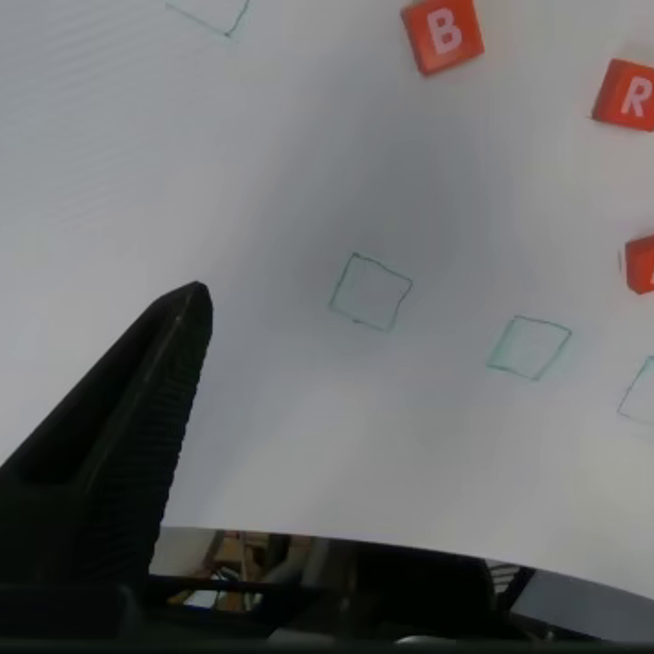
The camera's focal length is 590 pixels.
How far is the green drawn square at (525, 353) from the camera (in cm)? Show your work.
Physical span ≈ 3.8 cm
Edge pixels: (515, 373), (543, 322)
Span in the image = √((543 - 515)² + (373 - 322)²) = 58 px
Distance from the camera = focal length × physical span / span in the image = 590 × 3.8 / 58 = 38.7 cm
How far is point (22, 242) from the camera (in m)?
0.294
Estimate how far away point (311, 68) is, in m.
0.277
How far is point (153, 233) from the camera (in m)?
0.302
